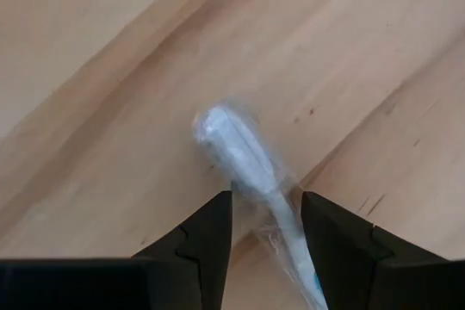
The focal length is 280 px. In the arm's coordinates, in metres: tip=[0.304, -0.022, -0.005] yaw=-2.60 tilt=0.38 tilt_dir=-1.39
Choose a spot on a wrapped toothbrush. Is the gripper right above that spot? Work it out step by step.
Wrapped toothbrush: pixel (240, 157)
Spot straight below the gripper: (267, 205)
Offset right in the image ≈ -0.011 m
Offset up in the image ≈ 0.020 m
Image right, in the arm's axes = (cos(yaw), sin(yaw)) = (cos(-2.60), sin(-2.60)) = (-0.857, -0.516)
Image up, in the arm's axes = (-sin(yaw), cos(yaw)) = (0.516, -0.857)
Move = offset right × image right + offset up × image up = -0.011 × (-0.857, -0.516) + 0.020 × (0.516, -0.857) = (0.020, -0.011) m
Target = tip + move = (0.304, -0.022) + (0.020, -0.011) = (0.324, -0.033) m
Distance to move = √(0.020² + (-0.011)²) = 0.023 m
Lined up (within 0.02 m)? 0.023 ≥ 0.02, so no
